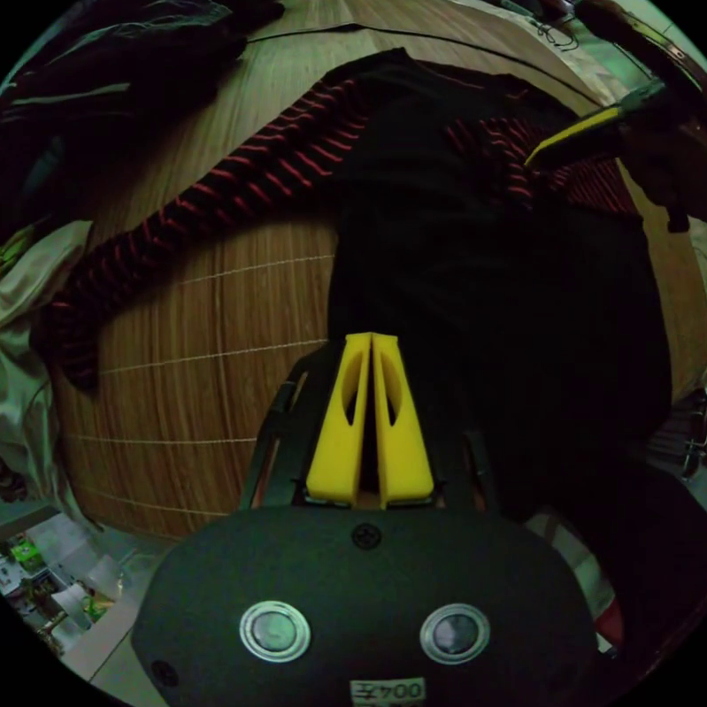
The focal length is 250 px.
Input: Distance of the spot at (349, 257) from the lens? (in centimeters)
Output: Estimated at 21.8 cm.
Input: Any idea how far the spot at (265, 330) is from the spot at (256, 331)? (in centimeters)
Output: Around 0.9 cm, point to point.
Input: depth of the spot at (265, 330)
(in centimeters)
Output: Looks like 22.0 cm.
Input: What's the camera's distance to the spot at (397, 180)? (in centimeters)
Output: It's about 22.1 cm away.
